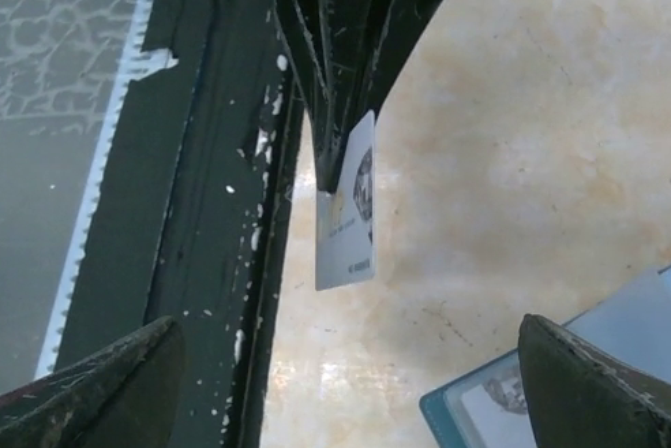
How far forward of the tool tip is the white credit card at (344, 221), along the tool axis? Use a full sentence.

For the fingertips to be even with the white credit card at (344, 221), the arm must advance 0.065 meters.

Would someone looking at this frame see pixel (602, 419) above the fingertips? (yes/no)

No.

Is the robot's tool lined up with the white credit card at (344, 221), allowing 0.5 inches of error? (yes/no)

No.

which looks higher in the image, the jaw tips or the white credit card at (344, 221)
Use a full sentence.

The white credit card at (344, 221) is higher in the image.

